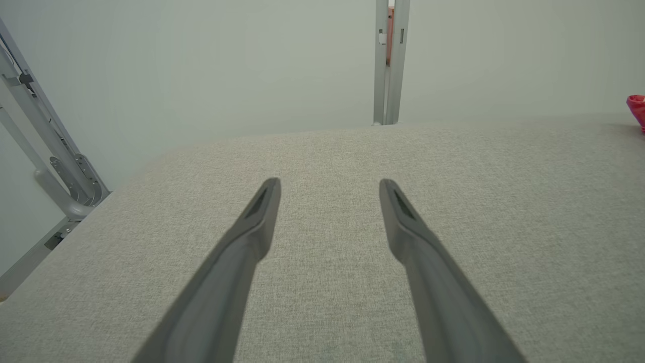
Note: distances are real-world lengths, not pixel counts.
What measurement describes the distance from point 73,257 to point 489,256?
1.361 ft

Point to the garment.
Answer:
[636,108]

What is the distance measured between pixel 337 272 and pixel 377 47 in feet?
2.107

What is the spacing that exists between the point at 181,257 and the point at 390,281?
195 millimetres

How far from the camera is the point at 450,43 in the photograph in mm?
650

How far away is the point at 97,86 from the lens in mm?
688

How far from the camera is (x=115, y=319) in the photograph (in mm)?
191

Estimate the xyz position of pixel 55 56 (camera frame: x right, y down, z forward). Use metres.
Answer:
(-0.740, -0.324, 0.635)

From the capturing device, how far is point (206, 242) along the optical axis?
0.247 metres

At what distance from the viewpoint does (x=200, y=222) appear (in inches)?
10.73

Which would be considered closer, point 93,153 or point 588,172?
point 588,172

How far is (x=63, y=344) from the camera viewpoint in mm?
178

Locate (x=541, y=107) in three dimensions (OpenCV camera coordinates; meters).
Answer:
(0.697, -0.211, 0.755)

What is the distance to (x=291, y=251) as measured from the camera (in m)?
0.228

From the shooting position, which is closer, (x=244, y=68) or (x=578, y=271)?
(x=578, y=271)

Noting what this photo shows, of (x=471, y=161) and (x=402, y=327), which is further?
(x=471, y=161)

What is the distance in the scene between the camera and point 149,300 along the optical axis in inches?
7.95

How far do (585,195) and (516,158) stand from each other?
83 mm
